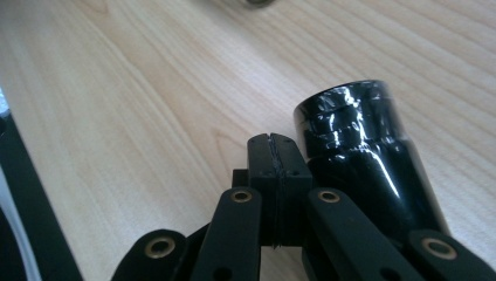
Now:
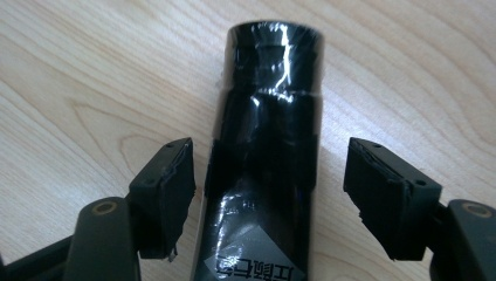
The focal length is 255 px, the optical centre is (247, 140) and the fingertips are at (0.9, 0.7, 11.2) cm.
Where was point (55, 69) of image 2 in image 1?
[210, 104]
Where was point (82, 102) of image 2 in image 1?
[224, 133]
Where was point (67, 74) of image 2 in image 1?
[218, 109]
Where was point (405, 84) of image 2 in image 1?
out of view
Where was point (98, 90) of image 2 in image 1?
[240, 126]
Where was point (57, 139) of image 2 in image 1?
[196, 162]
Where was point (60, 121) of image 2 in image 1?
[202, 146]
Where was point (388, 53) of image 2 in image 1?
out of view
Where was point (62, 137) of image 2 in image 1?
[200, 160]
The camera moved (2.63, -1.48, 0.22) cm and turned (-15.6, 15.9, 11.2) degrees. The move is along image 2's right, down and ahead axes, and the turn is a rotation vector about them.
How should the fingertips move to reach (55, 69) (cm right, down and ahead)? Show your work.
In image 1: (210, 104)
Lens distortion: small
Without the rotation = (210, 104) rotated by (15.6, -15.9, -11.2) degrees = (111, 39)
Parallax in x = 111 - 55 = 56 px
Pixels from centre = 111 - 247 = -136 px
Depth = (focal length * move right - pixels from centre * move ahead) / parallax = (255 * 2.63 - (-136) * 0.22) / 56 = (670.65 - (-29.92)) / 56 = 700.57 / 56 = 12.5 cm
Right of the camera = (x - centre x) * depth / focal length = (55 - 247) * 12.5 / 255 = -9.4 cm
Down from the camera = (y - centre y) * depth / focal length = (69 - 140) * 12.5 / 255 = -3.5 cm
Offset = (right, down, depth) - fingertips = (-9.4, -3.5, 12.5) - (0.9, 0.7, 11.2) = (-10.3, -4.2, 1.3) cm
Would closing now pinch that exact spot? no
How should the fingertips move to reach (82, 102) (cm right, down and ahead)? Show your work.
In image 1: (224, 133)
Lens distortion: small
Without the rotation = (224, 133) rotated by (15.6, -15.9, -11.2) degrees = (138, 71)
Parallax in x = 138 - 82 = 56 px
Pixels from centre = 138 - 247 = -109 px
Depth = (focal length * move right - pixels from centre * move ahead) / parallax = (255 * 2.63 - (-109) * 0.22) / 56 = (670.65 - (-23.98)) / 56 = 694.63 / 56 = 12.4 cm
Right of the camera = (x - centre x) * depth / focal length = (82 - 247) * 12.4 / 255 = -8.0 cm
Down from the camera = (y - centre y) * depth / focal length = (102 - 140) * 12.4 / 255 = -1.8 cm
Offset = (right, down, depth) - fingertips = (-8.0, -1.8, 12.4) - (0.9, 0.7, 11.2) = (-8.9, -2.5, 1.2) cm
Would closing now pinch that exact spot? no
